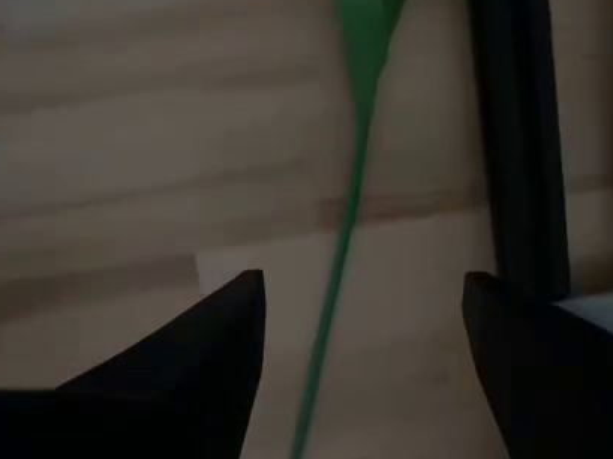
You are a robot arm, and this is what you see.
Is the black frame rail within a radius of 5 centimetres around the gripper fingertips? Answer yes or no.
no
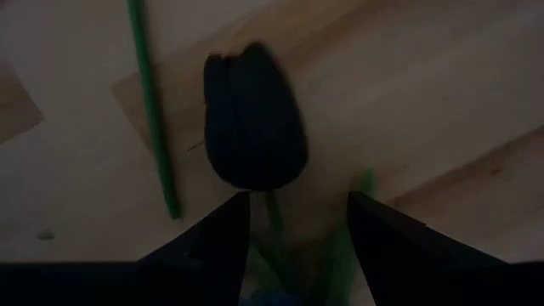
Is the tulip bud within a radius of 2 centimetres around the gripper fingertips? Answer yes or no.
no
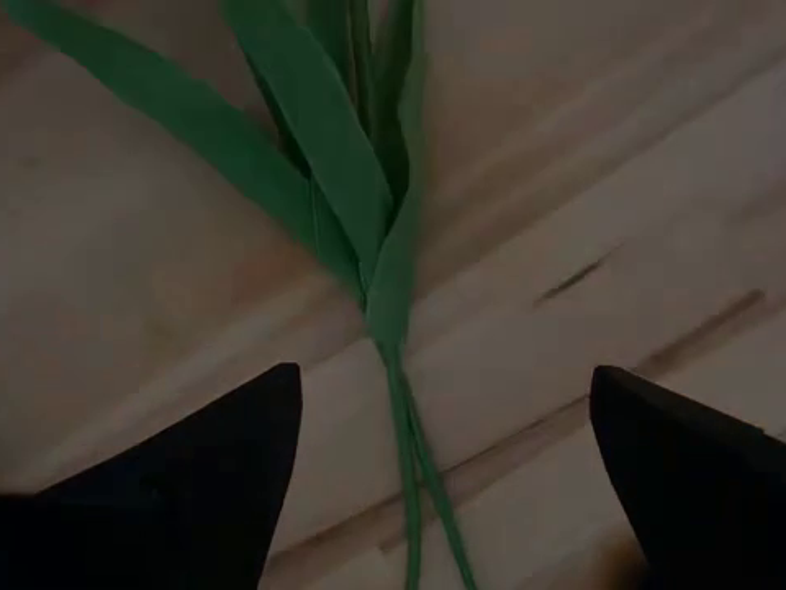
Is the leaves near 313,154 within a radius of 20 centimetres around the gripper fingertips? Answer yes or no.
yes
